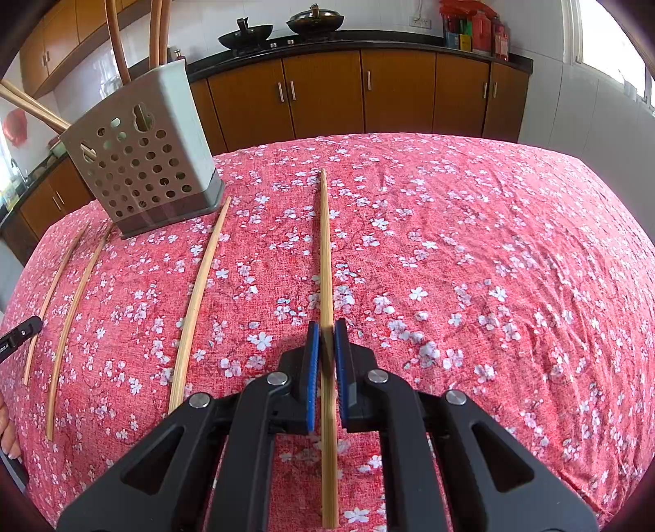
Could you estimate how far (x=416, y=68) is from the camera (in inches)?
37.55

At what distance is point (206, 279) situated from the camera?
0.532ft

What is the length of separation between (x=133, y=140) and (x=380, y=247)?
0.216 m

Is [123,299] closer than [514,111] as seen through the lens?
Yes

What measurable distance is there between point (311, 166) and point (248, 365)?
0.204m

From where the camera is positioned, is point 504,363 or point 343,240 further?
point 343,240

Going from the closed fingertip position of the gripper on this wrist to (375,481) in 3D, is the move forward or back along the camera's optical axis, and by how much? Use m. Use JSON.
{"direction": "back", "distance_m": 0.049}

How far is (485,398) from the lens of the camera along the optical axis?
0.315ft

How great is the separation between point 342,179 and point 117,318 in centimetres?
23.3

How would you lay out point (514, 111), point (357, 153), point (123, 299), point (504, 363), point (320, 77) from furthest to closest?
1. point (514, 111)
2. point (320, 77)
3. point (357, 153)
4. point (123, 299)
5. point (504, 363)

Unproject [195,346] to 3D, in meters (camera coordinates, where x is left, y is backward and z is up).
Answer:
(0.079, -0.131, -0.048)

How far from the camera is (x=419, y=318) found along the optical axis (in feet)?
0.430

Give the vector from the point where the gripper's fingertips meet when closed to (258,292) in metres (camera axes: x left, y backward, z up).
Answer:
(0.044, -0.024, 0.020)

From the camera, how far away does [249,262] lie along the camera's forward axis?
170mm

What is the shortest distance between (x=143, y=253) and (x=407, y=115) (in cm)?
142.6

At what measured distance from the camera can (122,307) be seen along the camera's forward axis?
0.500 ft

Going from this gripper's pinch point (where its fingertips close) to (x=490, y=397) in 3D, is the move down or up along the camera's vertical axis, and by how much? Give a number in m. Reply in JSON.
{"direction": "down", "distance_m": 0.030}

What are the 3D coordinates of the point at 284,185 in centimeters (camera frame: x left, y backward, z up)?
(4.1, -23.1, 7.7)

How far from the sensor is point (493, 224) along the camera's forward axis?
0.176 meters

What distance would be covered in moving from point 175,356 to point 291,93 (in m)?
1.291

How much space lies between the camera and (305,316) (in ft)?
0.457

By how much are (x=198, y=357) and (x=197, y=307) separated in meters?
0.034

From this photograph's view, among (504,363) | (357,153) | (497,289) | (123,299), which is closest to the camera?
(504,363)

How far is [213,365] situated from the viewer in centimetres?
12.2

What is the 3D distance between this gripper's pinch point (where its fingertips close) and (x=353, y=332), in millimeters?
13

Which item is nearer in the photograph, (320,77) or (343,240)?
(343,240)

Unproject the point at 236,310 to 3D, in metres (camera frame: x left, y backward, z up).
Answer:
(0.055, -0.145, -0.027)
